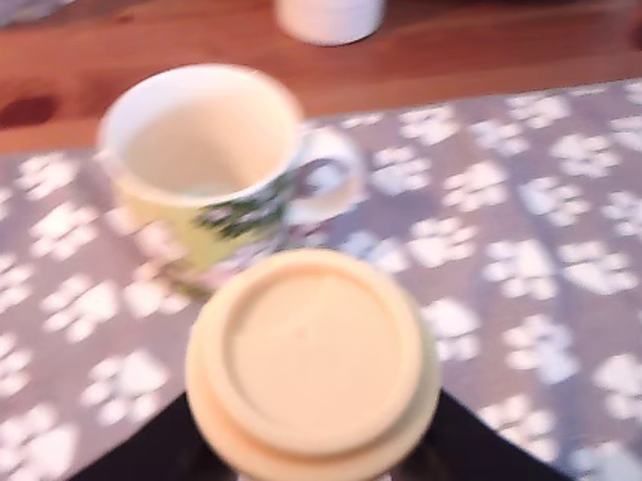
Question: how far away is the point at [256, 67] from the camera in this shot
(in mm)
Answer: 423 millimeters

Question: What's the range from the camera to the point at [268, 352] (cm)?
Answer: 8.6 centimeters

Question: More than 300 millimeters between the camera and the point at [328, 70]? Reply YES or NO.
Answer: YES

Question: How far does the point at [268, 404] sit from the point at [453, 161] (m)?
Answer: 0.310 meters

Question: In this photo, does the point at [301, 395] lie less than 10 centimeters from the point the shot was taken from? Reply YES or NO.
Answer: YES

